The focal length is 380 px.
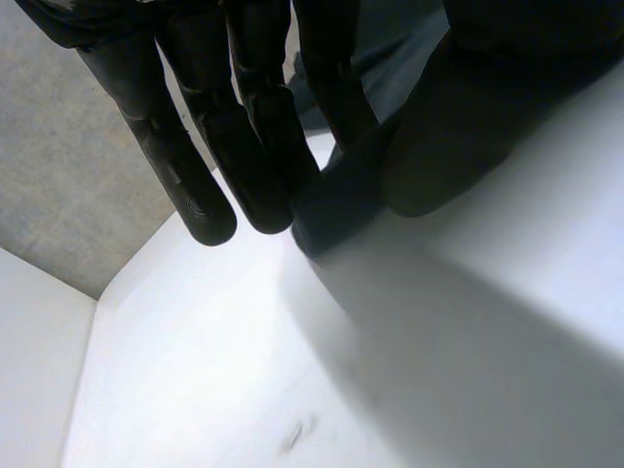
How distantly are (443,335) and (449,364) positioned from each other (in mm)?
15

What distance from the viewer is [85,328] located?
0.604 meters

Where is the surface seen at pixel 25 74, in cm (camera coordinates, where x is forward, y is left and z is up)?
(56.0, 42.3, 24.0)

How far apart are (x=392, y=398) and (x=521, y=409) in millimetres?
58

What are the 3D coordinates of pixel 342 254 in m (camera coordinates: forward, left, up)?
(0.276, -0.021, -0.013)

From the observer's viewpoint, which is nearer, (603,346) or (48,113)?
(603,346)

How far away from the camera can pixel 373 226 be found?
270 mm

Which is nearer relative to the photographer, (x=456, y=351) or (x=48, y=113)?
(x=456, y=351)

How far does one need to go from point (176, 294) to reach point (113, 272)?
1.104ft

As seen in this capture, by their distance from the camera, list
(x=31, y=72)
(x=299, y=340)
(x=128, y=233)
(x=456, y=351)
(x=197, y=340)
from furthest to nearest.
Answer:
1. (x=128, y=233)
2. (x=31, y=72)
3. (x=197, y=340)
4. (x=299, y=340)
5. (x=456, y=351)

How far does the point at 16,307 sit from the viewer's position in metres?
0.534

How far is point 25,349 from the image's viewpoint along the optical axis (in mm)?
489

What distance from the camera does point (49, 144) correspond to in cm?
60.1

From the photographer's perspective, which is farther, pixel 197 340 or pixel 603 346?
pixel 197 340

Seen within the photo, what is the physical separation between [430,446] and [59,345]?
0.559m

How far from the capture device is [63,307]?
0.608 m

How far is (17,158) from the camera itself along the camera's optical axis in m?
0.591

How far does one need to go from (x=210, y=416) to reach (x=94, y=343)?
1.237 ft

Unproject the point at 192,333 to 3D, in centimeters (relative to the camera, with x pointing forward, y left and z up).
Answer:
(36.0, 11.3, -9.1)

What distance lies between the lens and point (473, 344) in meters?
0.172

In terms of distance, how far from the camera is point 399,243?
243mm

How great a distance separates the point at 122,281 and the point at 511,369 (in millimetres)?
643

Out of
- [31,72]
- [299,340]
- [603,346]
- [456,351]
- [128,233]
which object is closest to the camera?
[603,346]
